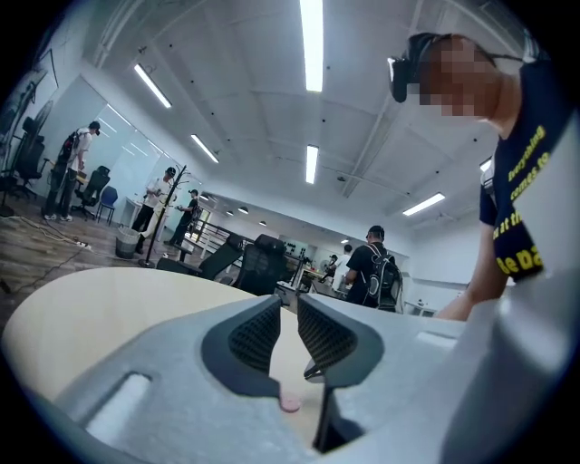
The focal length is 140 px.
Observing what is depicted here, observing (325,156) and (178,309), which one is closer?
(178,309)

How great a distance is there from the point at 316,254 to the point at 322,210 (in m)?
1.513

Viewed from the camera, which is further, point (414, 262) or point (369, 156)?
point (414, 262)

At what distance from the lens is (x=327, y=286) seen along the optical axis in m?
1.864

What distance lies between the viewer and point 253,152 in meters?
4.091

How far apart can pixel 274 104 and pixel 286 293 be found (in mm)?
4518

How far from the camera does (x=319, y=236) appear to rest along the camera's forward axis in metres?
4.721

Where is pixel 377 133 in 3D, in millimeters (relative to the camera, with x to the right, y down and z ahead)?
(1601, -1724, 1936)

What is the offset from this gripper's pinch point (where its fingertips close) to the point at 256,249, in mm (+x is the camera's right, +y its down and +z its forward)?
(-361, 179, 1355)

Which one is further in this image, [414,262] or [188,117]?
[414,262]

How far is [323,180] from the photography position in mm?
4113

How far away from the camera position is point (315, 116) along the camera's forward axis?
2251mm

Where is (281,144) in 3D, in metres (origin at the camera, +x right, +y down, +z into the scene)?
(-0.212, -2.283, 3.379)

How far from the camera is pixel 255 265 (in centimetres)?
141.0

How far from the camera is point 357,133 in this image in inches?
87.93

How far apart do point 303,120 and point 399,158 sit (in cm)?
214.1

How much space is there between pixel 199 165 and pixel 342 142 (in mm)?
4828

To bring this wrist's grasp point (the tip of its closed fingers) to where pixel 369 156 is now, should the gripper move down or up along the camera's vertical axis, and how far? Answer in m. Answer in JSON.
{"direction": "up", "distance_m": 1.588}

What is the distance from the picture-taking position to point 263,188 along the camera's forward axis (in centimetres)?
458.7

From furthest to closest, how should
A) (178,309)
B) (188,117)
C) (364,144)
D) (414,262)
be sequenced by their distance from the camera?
(414,262), (188,117), (364,144), (178,309)

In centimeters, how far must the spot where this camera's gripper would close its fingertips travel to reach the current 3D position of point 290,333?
54.7

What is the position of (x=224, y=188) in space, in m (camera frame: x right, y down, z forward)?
(-2.434, -1.520, 4.753)

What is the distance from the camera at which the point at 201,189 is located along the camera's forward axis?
15.744 feet

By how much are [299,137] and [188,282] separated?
3511 millimetres

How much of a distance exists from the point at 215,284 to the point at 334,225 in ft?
12.980

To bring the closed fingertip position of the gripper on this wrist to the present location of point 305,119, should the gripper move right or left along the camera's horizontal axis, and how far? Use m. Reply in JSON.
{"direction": "right", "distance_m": 0.338}

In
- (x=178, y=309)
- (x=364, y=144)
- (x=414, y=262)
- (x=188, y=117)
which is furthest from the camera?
(x=414, y=262)
